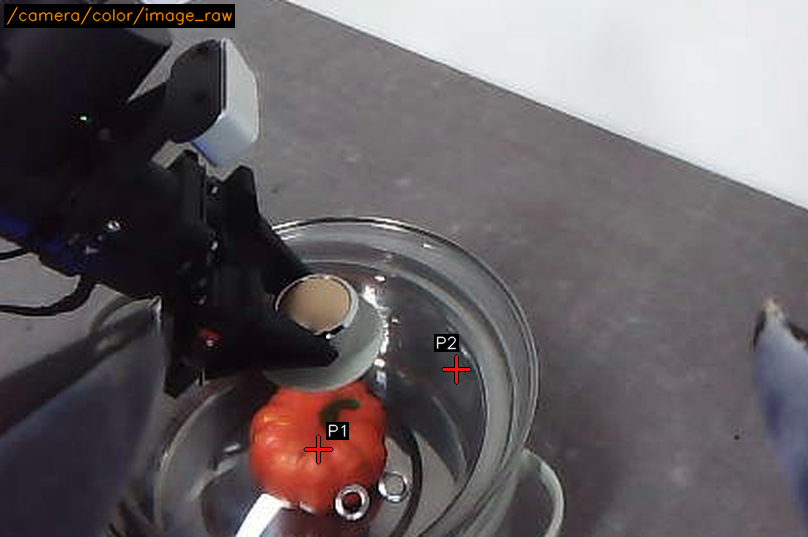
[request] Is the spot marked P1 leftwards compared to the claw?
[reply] Yep
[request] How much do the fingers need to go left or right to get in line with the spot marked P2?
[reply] Left: 0.2 centimetres
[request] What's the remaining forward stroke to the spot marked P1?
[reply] About 27.8 centimetres
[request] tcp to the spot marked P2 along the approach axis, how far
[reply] About 35.0 centimetres
